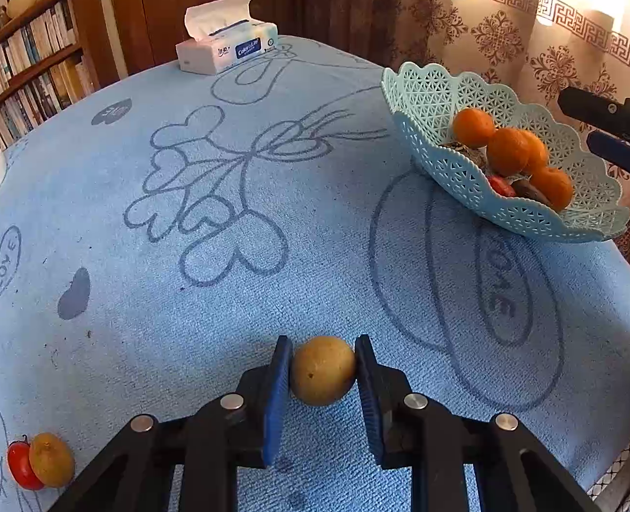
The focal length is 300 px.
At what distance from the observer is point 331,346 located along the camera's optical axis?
0.11 meters

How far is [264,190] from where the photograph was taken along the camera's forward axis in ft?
0.64

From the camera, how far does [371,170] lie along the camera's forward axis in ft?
0.69

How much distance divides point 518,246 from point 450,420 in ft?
0.49

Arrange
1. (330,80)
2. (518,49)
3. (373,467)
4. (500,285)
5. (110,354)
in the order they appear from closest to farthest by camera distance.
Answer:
1. (373,467)
2. (110,354)
3. (500,285)
4. (330,80)
5. (518,49)

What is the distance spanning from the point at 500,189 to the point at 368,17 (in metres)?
0.90

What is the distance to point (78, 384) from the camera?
0.379ft

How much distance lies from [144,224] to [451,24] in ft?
2.38

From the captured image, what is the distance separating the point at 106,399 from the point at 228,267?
10.0cm

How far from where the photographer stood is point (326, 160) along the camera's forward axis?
21.5 cm

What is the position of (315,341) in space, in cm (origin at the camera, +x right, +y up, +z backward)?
(0.0, -3.3, -11.2)

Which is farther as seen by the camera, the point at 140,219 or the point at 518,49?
the point at 518,49

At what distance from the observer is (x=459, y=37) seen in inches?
19.39

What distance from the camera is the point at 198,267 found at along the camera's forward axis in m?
0.16

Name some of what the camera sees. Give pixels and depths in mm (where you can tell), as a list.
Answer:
- blue tablecloth [228,287]: 153 mm
- pale green lattice basket [449,91]: 241 mm
- red tomato [21,466]
- round yellow-brown fruit [322,378]: 103 mm
- tissue box [226,49]: 324 mm

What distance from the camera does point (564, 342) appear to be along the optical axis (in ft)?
0.40

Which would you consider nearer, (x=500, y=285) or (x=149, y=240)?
(x=500, y=285)

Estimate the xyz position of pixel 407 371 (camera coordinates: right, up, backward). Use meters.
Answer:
(0.042, -0.052, -0.126)
